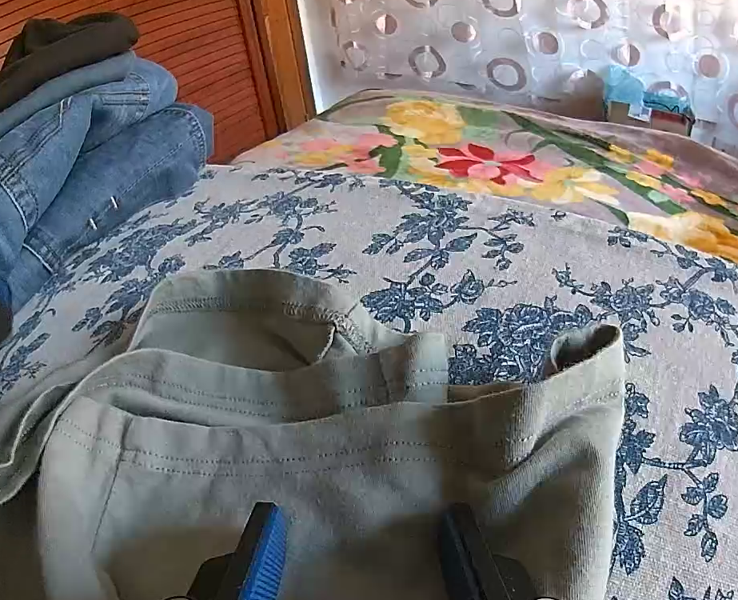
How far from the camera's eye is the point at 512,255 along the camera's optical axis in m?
0.21

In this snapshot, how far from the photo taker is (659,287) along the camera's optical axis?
0.19 m

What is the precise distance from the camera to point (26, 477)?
0.12 meters

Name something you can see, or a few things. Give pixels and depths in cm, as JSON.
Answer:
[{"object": "flowered blanket", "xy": [525, 166], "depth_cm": 93.2}]

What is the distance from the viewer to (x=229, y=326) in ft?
0.58

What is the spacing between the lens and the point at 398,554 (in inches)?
4.13

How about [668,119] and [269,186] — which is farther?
[668,119]

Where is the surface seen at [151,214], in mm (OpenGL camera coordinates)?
(-139, 60, -298)

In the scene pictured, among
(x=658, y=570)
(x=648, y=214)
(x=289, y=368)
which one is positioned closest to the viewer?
(x=658, y=570)

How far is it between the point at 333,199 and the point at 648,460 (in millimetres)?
205

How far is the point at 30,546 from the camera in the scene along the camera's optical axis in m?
0.12

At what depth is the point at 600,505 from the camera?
94 millimetres

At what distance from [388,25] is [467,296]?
6.777 ft

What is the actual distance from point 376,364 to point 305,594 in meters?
0.07

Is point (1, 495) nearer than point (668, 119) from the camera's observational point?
Yes

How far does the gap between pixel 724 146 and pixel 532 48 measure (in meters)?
0.81

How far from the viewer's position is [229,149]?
1180 millimetres

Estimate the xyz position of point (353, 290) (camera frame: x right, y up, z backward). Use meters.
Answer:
(-0.006, 0.004, -0.202)
